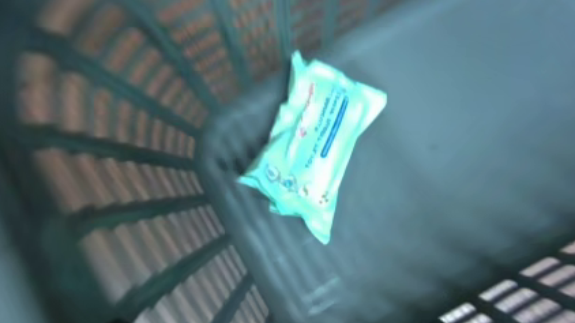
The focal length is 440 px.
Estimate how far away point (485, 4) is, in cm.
36.2
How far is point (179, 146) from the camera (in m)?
0.318
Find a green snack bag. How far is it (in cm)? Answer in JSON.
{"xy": [333, 105], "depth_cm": 33.3}
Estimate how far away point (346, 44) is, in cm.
36.1
